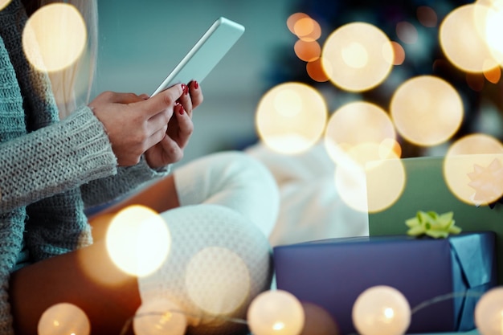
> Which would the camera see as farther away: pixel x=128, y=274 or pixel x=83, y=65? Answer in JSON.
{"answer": "pixel x=83, y=65"}
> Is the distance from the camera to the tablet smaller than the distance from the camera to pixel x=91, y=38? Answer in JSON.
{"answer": true}
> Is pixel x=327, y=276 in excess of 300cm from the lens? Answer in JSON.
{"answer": false}
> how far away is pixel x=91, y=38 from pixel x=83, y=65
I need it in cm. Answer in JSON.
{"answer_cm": 4.3}
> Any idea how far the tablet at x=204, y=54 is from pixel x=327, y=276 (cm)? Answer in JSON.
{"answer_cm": 33.5}
